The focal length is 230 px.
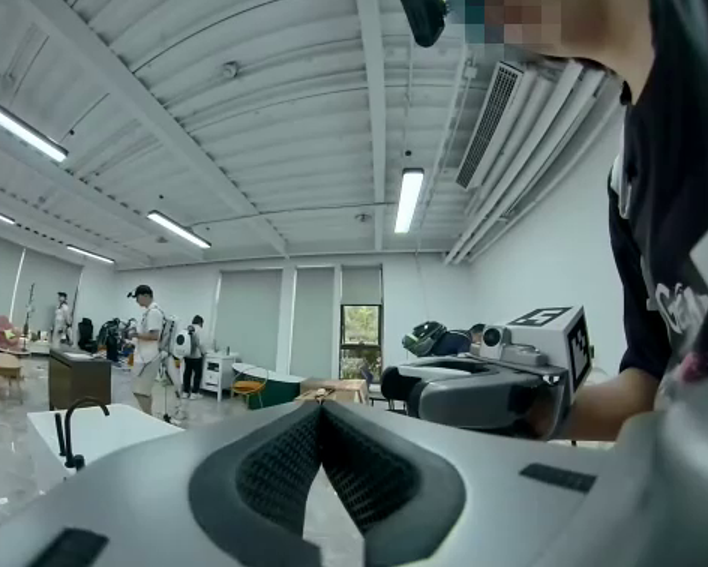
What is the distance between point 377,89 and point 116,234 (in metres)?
5.087

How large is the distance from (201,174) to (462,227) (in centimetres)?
358.2

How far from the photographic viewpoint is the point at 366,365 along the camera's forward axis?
3905 millimetres

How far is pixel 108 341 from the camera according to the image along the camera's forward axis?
2.937 metres

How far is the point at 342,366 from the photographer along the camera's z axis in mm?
3922

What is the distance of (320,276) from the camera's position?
4.189 metres

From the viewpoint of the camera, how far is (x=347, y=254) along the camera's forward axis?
417.1 centimetres

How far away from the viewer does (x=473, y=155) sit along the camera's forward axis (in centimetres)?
176.1

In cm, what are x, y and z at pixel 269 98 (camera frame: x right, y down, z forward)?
(-59.3, -143.4, 136.6)

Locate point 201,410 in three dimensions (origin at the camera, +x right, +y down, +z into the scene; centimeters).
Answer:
(-219.0, 191.9, 261.7)

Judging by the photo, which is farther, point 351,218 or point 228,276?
point 228,276

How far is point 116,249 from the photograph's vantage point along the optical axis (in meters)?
3.291

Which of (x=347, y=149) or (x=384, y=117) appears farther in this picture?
(x=347, y=149)

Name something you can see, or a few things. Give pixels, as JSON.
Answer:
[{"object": "bathtub", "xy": [111, 428]}]

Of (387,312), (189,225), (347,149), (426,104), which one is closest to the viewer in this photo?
(426,104)

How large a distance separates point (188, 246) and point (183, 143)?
9.260ft

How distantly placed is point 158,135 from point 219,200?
1.315 metres

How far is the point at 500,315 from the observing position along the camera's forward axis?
2952 millimetres
